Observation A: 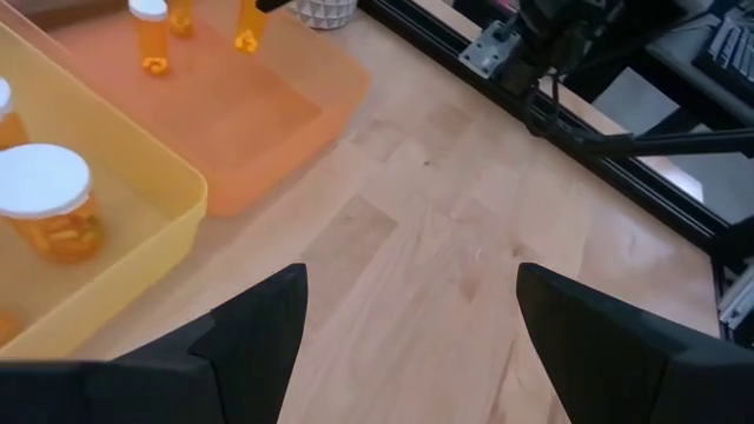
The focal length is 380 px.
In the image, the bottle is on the left.
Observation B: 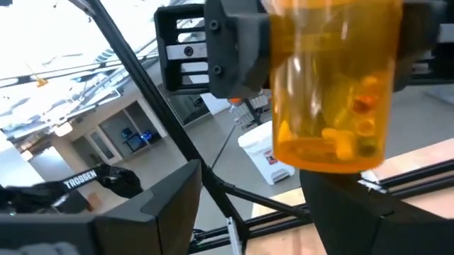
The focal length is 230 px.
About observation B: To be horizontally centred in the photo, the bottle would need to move left.
